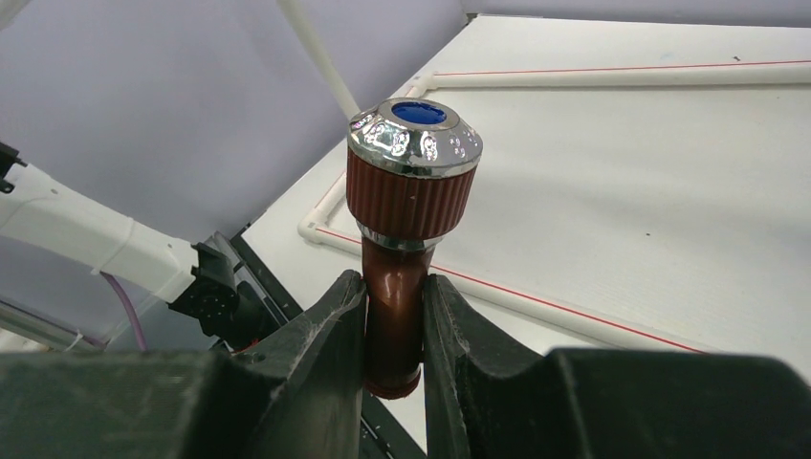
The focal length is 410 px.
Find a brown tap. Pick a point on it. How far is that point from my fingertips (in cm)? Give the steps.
Where the fingertips would meet: at (395, 278), depth: about 14.9 cm
Brown tap: at (415, 147), depth: about 10.1 cm
Forward = object depth - fingertip depth = 10.1 - 14.9 = -4.8 cm
Right of the fingertips: about 0.6 cm
Down from the fingertips: about -3.8 cm
Total distance = sqrt(forward^2 + right^2 + down^2) = sqrt((-4.8)^2 + 0.6^2 + (-3.8)^2) = 6.2 cm
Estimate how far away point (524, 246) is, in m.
0.502
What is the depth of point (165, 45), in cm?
63.4
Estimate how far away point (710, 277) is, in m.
0.392
